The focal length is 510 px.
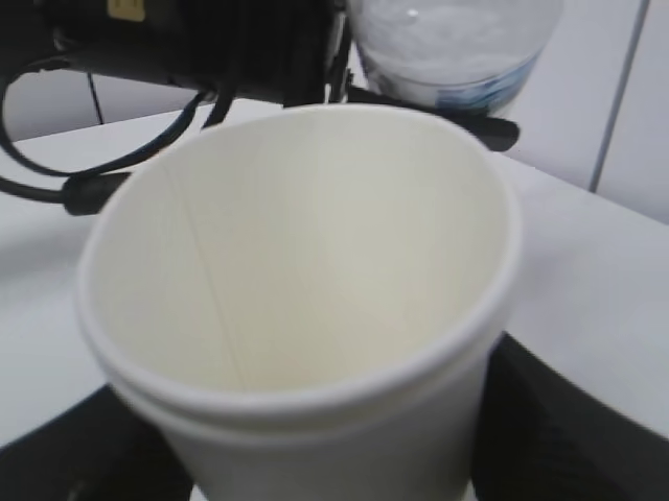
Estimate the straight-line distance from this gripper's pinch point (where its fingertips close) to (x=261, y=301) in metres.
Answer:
0.021

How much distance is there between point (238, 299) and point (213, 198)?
27mm

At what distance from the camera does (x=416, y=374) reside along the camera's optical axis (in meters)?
0.061

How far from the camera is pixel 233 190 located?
0.371 feet

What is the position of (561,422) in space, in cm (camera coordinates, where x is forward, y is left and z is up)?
(7.3, -3.2, -2.7)

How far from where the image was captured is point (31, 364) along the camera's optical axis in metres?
0.293

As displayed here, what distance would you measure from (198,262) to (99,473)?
52mm

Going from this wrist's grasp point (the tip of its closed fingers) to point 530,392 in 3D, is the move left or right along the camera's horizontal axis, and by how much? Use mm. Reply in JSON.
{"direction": "right", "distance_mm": 32}

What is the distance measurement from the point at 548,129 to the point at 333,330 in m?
0.384

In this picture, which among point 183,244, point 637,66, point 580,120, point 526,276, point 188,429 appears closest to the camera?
point 188,429

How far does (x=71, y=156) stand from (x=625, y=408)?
0.566 m

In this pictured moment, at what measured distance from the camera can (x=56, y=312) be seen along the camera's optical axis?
1.091 feet

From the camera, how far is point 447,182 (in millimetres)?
102

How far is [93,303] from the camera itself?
0.071 meters

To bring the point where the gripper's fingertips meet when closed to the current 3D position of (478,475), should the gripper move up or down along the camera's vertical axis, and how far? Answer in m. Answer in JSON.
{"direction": "down", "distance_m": 0.019}

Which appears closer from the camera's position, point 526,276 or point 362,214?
point 362,214

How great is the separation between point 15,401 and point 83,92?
0.483m

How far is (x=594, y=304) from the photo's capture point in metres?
0.308

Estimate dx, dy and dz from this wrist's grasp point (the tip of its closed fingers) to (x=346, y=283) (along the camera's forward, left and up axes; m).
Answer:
(0.013, -0.004, 0.012)

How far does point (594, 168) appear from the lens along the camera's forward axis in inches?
16.87

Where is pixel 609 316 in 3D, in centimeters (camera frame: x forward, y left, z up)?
(29.7, -15.7, -4.9)

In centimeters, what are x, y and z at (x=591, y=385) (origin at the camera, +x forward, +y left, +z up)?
(25.6, -12.6, -7.6)

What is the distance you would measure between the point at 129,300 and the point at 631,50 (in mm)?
410

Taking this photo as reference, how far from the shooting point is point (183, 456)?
0.077 meters

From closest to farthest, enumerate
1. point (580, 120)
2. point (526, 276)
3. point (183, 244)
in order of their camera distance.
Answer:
point (183, 244) < point (526, 276) < point (580, 120)

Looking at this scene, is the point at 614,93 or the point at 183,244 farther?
the point at 614,93

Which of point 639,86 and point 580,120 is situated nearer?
point 639,86
